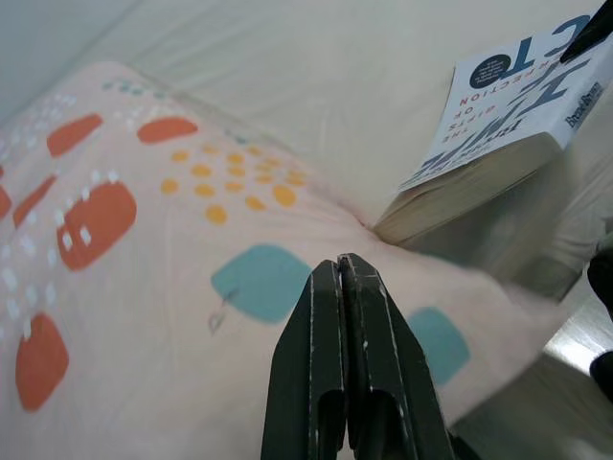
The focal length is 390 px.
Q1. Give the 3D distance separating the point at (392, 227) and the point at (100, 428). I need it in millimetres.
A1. Around 209 millimetres.

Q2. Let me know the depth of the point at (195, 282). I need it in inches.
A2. Roughly 9.0 inches.

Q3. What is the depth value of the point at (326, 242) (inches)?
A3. Close to 9.5 inches.

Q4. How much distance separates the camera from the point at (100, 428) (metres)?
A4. Looks like 0.214 metres.

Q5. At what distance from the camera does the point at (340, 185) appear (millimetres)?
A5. That's 365 millimetres.

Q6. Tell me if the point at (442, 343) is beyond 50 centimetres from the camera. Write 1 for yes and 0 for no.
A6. 0

